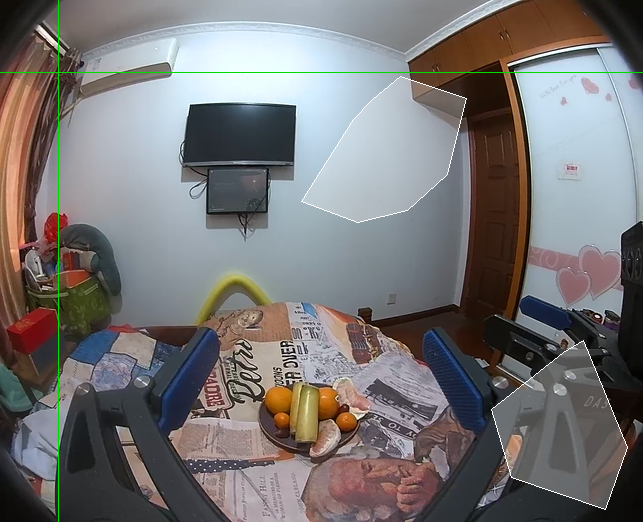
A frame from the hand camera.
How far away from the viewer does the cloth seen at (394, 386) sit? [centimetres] 52
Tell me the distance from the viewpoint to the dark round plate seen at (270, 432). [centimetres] 36
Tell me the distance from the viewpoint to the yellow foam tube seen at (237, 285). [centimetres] 160
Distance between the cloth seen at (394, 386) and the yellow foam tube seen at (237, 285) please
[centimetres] 131
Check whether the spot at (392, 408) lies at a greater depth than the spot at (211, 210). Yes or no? no
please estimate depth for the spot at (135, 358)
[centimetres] 73
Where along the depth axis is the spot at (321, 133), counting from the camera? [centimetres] 161
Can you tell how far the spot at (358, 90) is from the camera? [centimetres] 162
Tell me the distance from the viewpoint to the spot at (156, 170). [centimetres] 129
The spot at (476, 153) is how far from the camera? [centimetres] 191
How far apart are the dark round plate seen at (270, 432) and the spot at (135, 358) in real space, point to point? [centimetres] 77
